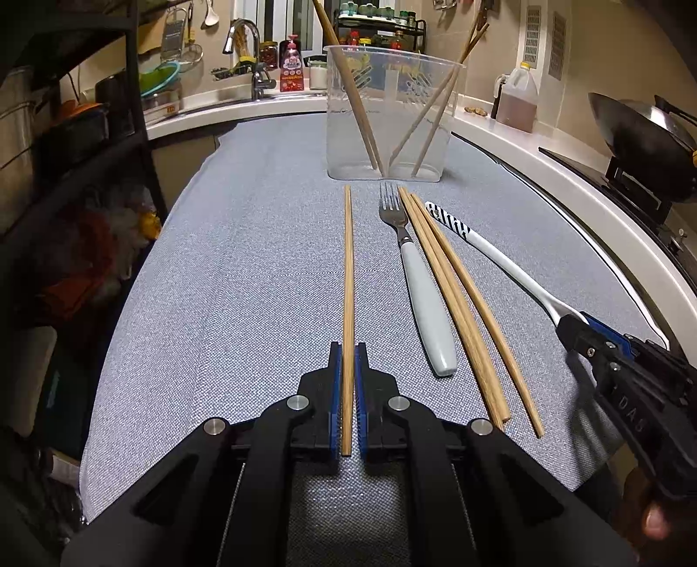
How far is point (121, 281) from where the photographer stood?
55.9 centimetres

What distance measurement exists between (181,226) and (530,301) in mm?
307

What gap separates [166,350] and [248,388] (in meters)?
0.057

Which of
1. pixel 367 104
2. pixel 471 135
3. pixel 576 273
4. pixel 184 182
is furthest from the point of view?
pixel 184 182

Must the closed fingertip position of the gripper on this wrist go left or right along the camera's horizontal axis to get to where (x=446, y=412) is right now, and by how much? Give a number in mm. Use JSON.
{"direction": "right", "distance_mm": 46}

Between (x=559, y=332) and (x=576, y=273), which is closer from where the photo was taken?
(x=559, y=332)

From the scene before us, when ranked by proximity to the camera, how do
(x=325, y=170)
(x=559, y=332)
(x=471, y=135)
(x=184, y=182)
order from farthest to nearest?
(x=184, y=182) → (x=471, y=135) → (x=325, y=170) → (x=559, y=332)

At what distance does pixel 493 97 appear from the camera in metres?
0.707

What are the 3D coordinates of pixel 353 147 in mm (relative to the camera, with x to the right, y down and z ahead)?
(5, -150, 269)

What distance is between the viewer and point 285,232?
20.8cm

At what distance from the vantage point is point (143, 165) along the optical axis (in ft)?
1.850

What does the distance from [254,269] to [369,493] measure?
0.150m

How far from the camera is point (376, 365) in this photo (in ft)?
0.426

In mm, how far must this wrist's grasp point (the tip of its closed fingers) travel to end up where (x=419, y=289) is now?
58

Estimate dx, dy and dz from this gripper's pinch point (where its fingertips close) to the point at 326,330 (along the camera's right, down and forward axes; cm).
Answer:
(-1.2, -0.9, 1.2)

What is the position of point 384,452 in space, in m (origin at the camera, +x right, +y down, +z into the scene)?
(0.010, 0.047, 0.064)

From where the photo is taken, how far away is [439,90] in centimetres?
22.7

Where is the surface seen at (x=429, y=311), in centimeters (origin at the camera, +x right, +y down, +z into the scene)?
(4.5, 1.6, 14.3)

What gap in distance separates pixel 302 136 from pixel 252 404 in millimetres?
462

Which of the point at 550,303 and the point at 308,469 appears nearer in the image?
the point at 308,469

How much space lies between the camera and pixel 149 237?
692 mm

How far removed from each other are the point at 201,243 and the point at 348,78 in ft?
0.695

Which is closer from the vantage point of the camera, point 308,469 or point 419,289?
point 308,469

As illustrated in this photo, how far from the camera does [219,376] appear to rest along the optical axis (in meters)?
0.117

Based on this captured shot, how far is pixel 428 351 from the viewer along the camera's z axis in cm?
13.0

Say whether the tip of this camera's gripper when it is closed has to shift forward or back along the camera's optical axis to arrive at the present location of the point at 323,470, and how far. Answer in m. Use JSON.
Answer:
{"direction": "back", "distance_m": 0.040}

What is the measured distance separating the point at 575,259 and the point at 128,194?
1.039 metres
